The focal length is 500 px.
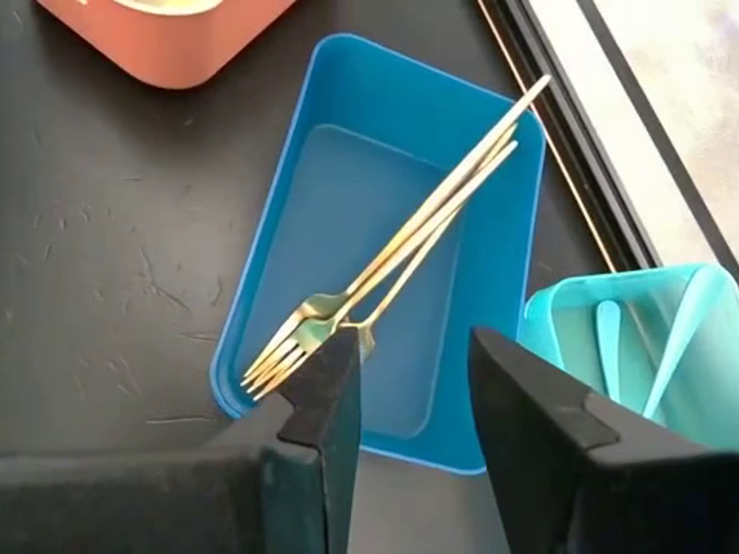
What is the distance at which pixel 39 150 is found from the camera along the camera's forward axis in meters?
0.252

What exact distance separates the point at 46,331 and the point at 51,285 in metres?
0.022

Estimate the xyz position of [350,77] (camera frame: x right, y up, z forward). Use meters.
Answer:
(-0.010, 0.107, 0.269)

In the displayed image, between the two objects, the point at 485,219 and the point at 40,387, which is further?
the point at 485,219

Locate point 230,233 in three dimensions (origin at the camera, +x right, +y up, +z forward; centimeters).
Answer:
(-7.6, 2.4, 27.1)

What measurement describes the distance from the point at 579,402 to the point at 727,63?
230.1 centimetres

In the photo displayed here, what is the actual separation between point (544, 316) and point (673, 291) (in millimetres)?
98

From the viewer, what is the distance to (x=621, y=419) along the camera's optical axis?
67 millimetres

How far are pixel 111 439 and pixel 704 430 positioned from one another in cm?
31.9

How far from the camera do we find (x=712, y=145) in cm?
167.0

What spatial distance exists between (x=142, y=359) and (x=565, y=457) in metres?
0.224

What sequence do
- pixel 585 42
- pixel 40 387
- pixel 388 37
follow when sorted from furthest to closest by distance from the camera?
pixel 585 42
pixel 388 37
pixel 40 387

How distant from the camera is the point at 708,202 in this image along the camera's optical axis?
158.8cm

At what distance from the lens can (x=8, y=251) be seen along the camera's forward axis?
236 millimetres

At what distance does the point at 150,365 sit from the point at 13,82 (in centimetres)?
16.6

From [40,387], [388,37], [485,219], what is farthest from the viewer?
[388,37]

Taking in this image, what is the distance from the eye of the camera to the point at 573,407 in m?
0.071

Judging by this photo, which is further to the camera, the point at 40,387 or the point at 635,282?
the point at 635,282

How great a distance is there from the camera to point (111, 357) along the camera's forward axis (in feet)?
0.782

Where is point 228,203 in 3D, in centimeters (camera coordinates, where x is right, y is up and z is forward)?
(-7.8, 4.0, 27.5)

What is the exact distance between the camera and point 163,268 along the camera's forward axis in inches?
10.08

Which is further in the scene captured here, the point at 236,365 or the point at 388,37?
the point at 388,37

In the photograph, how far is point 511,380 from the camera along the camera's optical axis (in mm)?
81
